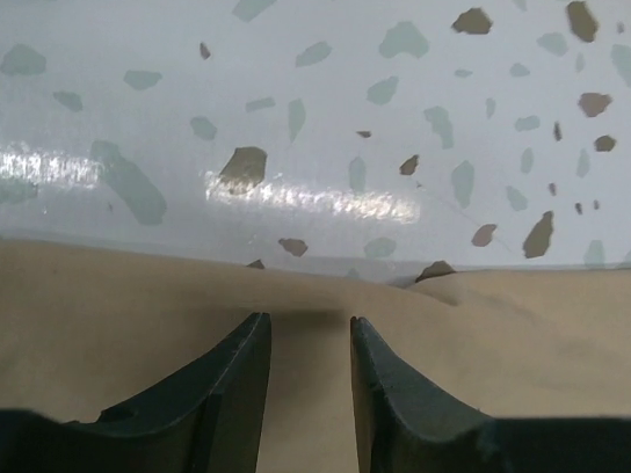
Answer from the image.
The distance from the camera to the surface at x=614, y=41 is 214 millimeters.
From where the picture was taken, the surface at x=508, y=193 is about 200 millimeters away.
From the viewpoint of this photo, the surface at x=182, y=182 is 157 millimeters away.
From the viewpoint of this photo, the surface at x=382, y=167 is 180 millimeters away.
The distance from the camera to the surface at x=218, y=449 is 76 millimeters.
